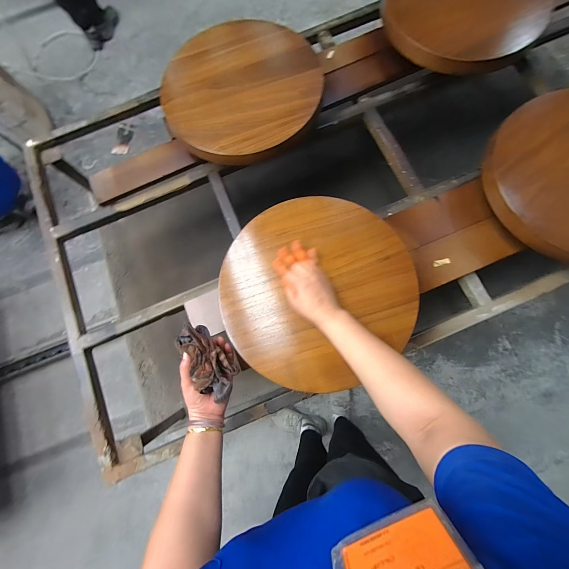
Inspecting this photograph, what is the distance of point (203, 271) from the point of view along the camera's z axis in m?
1.000

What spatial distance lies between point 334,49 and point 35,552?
2433 mm

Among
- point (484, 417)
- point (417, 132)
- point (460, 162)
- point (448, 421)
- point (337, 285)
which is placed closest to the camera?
point (448, 421)

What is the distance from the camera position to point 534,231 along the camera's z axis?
57.0 centimetres

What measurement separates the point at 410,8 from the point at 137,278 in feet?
3.895

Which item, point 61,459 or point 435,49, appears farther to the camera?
point 61,459

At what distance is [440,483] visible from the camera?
271mm

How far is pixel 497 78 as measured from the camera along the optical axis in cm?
104.9

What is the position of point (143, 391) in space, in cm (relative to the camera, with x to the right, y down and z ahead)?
(-51.7, 39.4, 95.9)

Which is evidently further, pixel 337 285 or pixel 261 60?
pixel 261 60

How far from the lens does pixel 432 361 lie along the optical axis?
129.5 centimetres

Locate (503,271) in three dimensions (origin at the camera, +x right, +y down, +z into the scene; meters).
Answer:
(0.838, -0.051, 0.998)

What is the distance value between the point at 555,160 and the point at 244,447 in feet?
4.897

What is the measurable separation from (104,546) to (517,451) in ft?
6.626

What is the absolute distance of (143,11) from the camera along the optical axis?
1706mm

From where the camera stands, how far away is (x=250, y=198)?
1.125 meters

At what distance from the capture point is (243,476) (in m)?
1.243

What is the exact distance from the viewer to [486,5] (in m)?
0.660

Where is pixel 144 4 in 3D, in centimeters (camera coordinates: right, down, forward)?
(-90.6, -181.9, 169.2)

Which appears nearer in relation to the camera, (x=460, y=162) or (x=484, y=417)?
(x=460, y=162)

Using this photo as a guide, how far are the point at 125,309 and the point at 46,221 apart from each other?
38.6cm

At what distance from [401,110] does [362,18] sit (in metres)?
0.350

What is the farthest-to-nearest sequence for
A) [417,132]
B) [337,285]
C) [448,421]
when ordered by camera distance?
[417,132]
[337,285]
[448,421]
